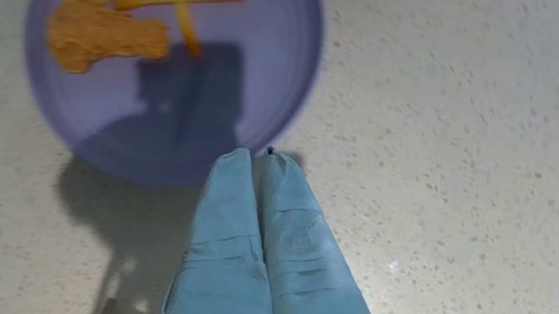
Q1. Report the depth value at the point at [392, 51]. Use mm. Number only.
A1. 352

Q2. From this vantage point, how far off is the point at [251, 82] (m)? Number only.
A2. 0.339

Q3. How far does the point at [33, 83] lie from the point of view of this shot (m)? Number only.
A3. 0.308

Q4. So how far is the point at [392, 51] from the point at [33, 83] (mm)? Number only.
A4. 237

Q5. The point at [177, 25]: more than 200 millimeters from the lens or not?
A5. yes

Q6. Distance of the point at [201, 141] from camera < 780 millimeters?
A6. yes

